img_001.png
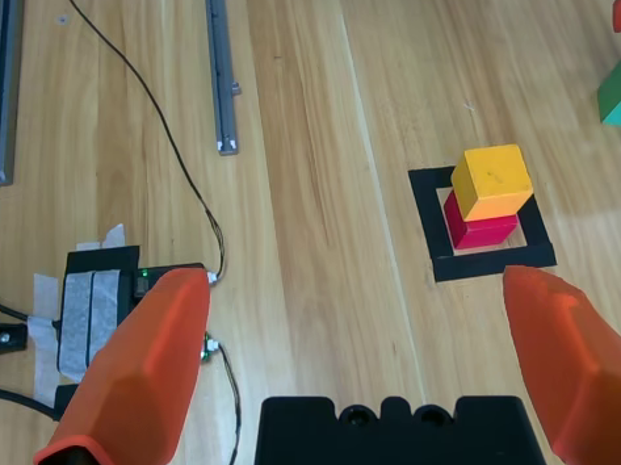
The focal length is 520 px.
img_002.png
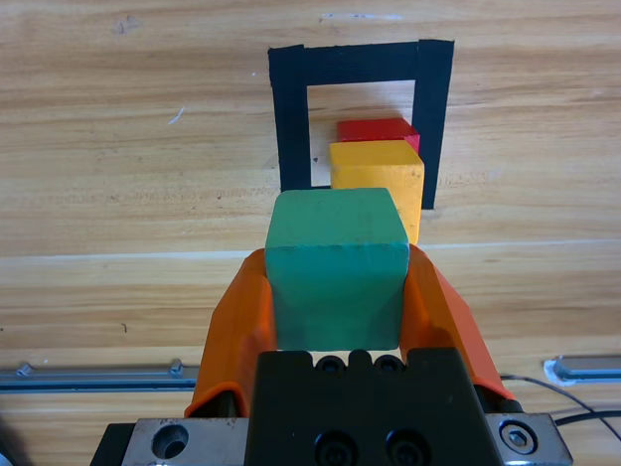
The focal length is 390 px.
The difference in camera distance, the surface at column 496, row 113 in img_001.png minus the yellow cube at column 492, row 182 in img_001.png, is 11.8 centimeters.
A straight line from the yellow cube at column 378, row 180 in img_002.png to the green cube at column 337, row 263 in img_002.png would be 6.9 centimeters long.
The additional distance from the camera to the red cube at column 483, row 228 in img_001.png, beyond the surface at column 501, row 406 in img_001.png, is 30.1 centimeters.
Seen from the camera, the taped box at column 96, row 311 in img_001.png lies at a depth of 37.6 centimeters.
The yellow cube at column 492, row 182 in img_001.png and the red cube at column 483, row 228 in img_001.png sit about 4.5 centimeters from each other.
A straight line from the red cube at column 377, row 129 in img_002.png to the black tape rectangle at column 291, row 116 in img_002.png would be 5.3 centimeters long.
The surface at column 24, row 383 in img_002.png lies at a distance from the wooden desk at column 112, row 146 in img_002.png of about 23.4 centimeters.
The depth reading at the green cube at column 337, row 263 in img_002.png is 11.2 centimeters.
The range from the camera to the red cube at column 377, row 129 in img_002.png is 21.5 centimeters.
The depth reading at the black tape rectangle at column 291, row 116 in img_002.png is 23.5 centimeters.
